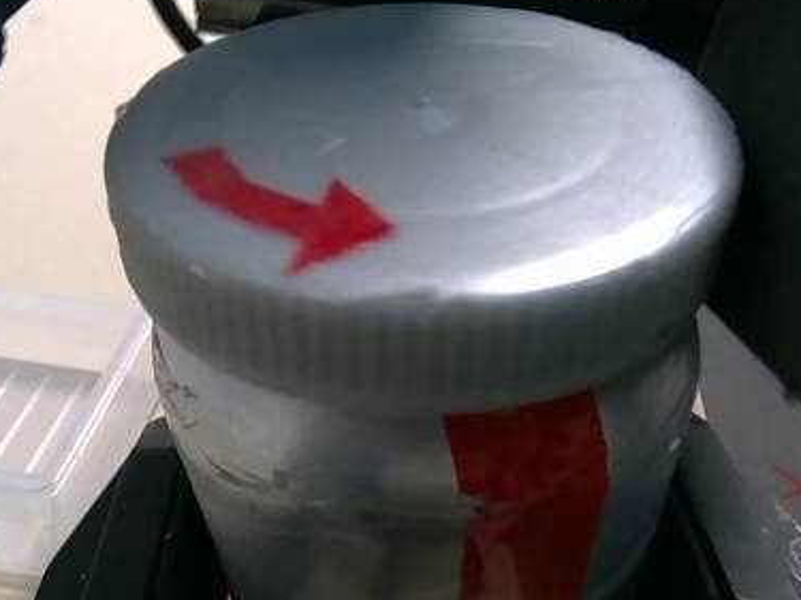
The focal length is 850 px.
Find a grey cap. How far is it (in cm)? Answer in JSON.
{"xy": [387, 206], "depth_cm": 6.2}
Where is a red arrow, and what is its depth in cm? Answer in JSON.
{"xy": [332, 227], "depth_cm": 6.1}
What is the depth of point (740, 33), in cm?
8.9
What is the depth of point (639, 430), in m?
0.068
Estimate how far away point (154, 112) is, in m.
0.074
